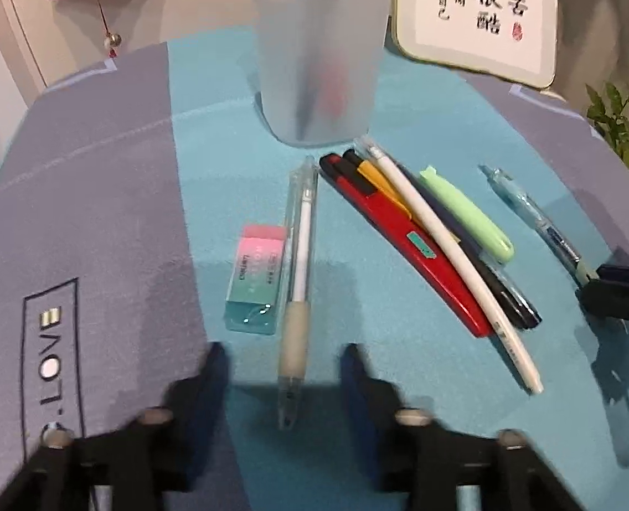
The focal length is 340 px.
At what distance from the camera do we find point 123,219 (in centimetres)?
16.2

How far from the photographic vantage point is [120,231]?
15.8 centimetres

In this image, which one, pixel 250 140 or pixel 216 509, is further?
pixel 250 140

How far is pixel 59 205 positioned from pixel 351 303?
0.18 m

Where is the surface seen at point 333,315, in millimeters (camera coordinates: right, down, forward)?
(8, 25, 138)

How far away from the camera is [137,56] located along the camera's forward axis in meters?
0.29

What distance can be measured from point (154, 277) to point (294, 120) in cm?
11.3

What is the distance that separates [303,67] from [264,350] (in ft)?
0.44

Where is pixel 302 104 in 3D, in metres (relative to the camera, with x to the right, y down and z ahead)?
(-0.006, -0.081, 0.171)

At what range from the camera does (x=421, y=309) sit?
141 millimetres

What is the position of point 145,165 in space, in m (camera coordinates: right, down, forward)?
(-0.102, -0.056, 0.185)

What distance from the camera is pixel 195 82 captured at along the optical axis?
0.799ft

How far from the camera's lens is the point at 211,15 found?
456 mm

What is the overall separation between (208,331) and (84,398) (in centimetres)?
6.4

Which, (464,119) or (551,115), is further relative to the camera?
(551,115)

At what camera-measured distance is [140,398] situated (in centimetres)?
11.3

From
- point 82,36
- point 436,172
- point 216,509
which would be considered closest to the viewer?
point 216,509

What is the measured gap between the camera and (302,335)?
0.417 ft

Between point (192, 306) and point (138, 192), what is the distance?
8.3cm

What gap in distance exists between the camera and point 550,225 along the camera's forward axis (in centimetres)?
16.9

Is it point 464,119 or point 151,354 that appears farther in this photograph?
point 464,119

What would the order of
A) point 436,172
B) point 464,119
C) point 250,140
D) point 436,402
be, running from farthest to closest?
point 464,119 → point 250,140 → point 436,172 → point 436,402

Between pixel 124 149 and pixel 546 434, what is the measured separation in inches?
11.28
